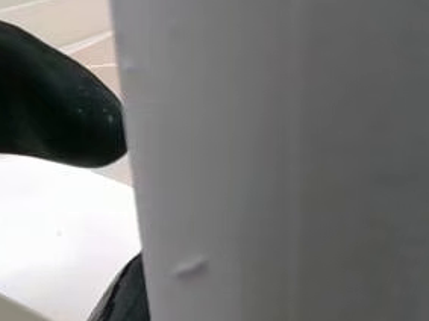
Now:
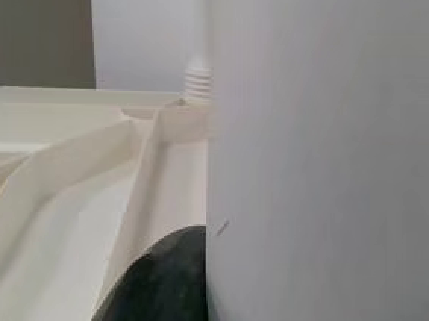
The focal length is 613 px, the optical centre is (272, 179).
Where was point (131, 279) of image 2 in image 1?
on the gripper
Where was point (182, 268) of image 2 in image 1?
on the gripper
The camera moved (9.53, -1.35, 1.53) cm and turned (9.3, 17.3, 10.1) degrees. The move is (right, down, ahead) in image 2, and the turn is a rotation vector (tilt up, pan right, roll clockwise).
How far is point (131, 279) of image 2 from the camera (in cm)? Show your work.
Match in image 1: it moves with the camera, so can't triangulate
Depth ≈ 7.2 cm
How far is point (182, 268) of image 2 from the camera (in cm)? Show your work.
Match in image 1: it moves with the camera, so can't triangulate
Depth ≈ 7.3 cm
